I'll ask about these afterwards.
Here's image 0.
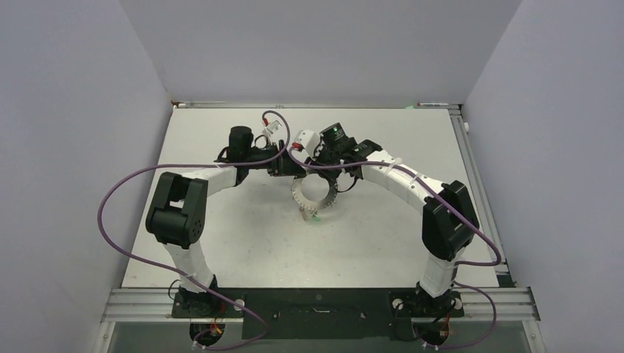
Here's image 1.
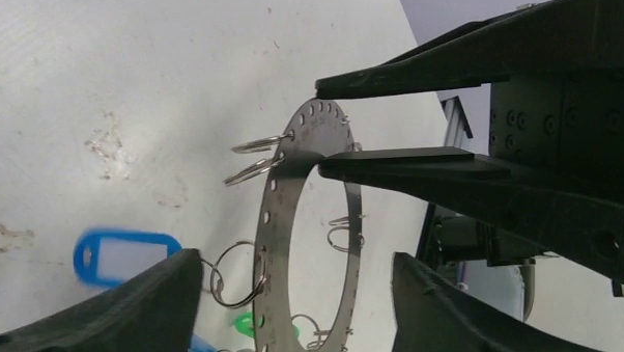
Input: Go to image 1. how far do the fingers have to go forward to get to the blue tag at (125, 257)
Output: approx. 2 inches
